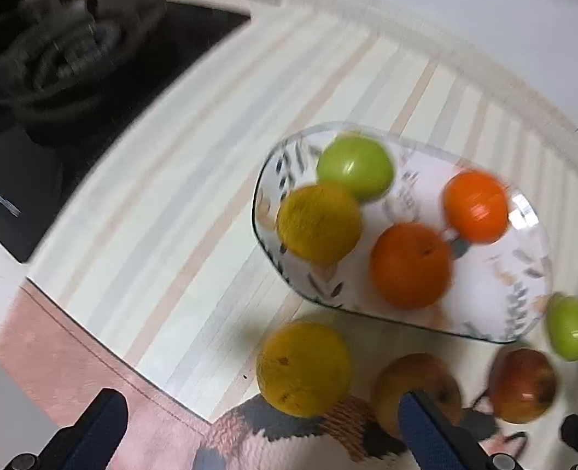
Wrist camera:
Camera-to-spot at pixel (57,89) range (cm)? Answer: 26.5 cm, roughly.
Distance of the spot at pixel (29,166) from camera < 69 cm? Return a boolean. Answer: True
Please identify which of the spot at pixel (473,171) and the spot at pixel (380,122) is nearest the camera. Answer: The spot at pixel (473,171).
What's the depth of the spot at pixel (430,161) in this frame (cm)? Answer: Its depth is about 28.0 cm.
